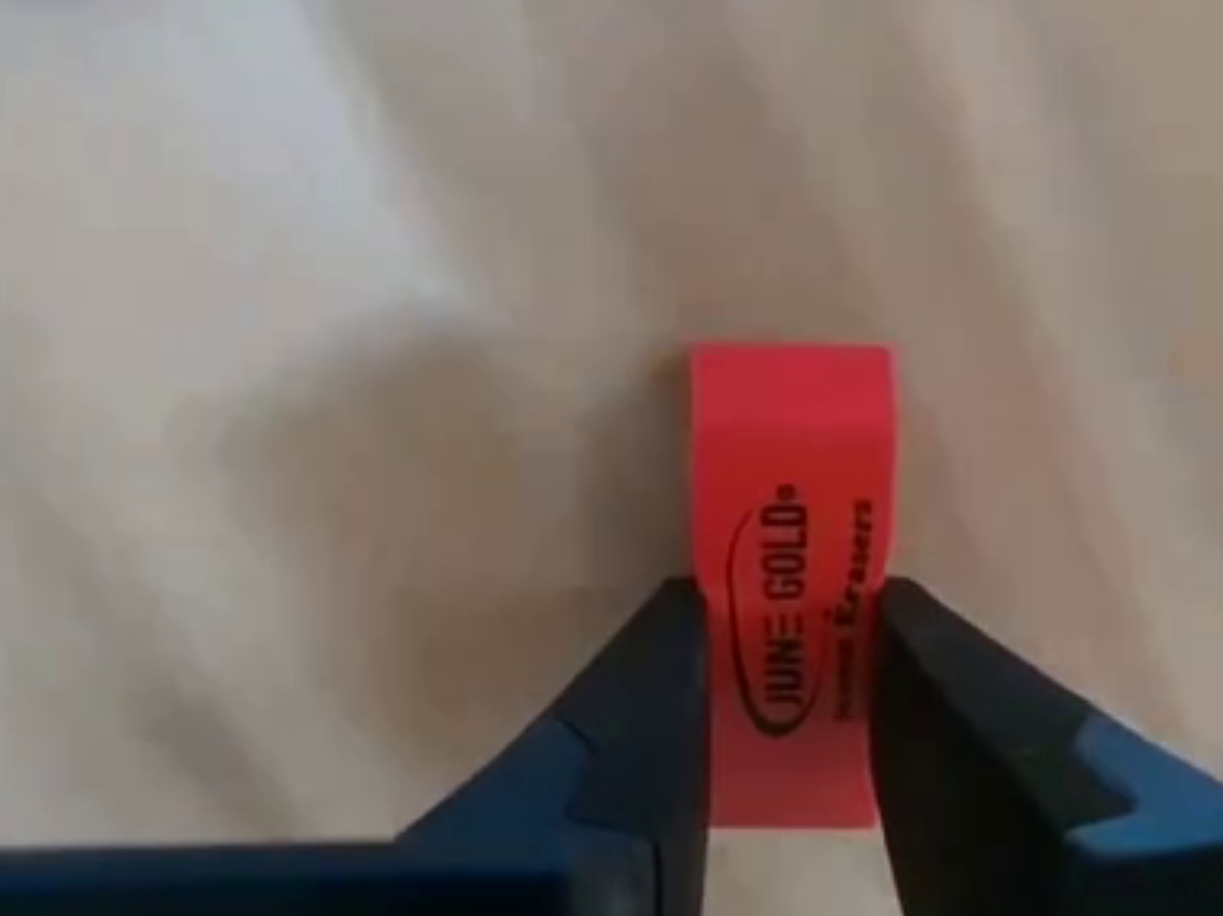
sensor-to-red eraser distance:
4 in
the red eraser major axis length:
2 in
